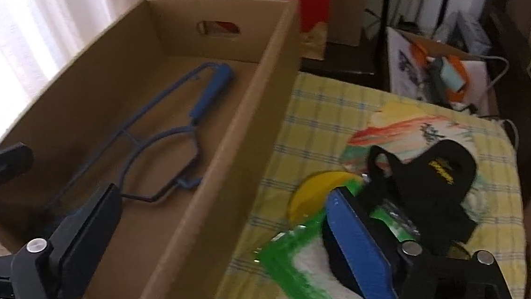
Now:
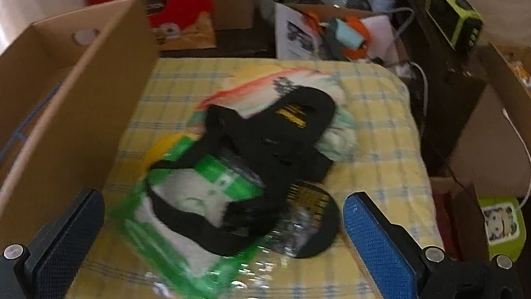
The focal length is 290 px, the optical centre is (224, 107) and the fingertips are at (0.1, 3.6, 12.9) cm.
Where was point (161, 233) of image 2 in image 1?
[322, 284]
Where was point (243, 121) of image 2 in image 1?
[404, 169]
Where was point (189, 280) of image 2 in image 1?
out of view
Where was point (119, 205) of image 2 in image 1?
[270, 246]
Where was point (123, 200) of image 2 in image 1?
[275, 240]
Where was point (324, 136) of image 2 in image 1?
[466, 195]
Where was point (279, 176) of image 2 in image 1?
[437, 233]
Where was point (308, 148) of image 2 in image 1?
[456, 207]
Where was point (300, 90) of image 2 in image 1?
[446, 143]
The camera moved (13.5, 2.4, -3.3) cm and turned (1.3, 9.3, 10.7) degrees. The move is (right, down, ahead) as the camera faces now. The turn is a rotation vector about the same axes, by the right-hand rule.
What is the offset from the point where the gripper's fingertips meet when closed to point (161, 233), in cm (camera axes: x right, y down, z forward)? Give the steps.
Same point in image 1: (322, 284)
Lens distortion: too large to triangulate
Depth ≈ 24.3 cm
Right of the camera ≈ -5.7 cm
Down from the camera ≈ 11.5 cm
Offset = (right, down, depth) - fingertips = (-5.7, 11.5, 24.3) - (0.1, 3.6, 12.9) = (-5.8, 7.9, 11.4) cm
Would the fingertips close on that exact spot? no
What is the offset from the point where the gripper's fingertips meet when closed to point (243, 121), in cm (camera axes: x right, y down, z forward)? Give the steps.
Same point in image 1: (404, 169)
Lens distortion: too large to triangulate
Depth ≈ 31.8 cm
Right of the camera = (x - centre x) × depth / focal length = (243 - 224) × 31.8 / 290 = 2.1 cm
Down from the camera = (y - centre y) × depth / focal length = (121 - 107) × 31.8 / 290 = 1.5 cm
Offset = (right, down, depth) - fingertips = (2.1, 1.5, 31.8) - (0.1, 3.6, 12.9) = (2.0, -2.1, 18.9) cm
Would the fingertips close on that exact spot? no
